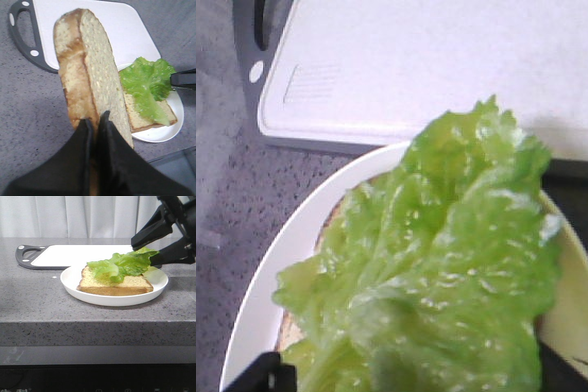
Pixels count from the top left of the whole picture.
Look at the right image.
1. Which ways, and how much each, should the gripper shift so its fingertips land on the lettuce seen at column 438, row 288? In mm, please. Use a full sentence.
My fingers reach the lettuce seen at column 438, row 288 once I move 8 mm to the right, 17 mm up and 14 mm forward.
